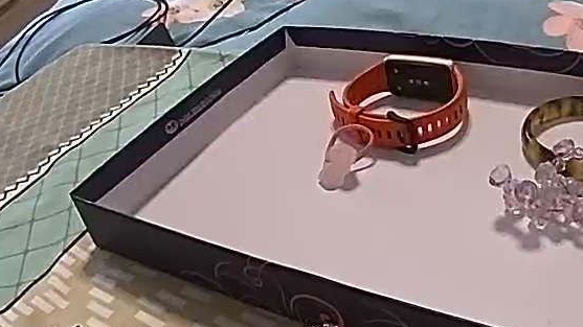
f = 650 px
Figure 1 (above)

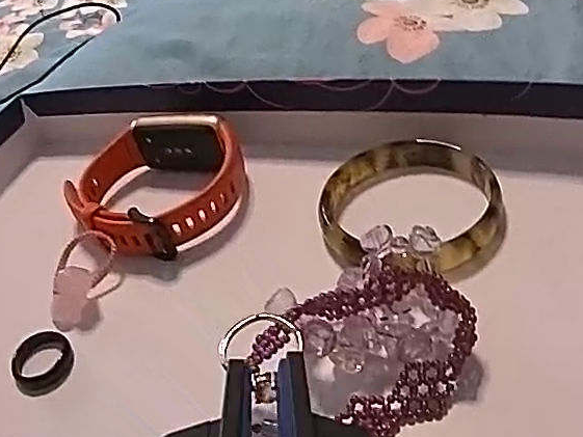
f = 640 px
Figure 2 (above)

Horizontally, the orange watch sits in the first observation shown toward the right.
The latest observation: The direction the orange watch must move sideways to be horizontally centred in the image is right.
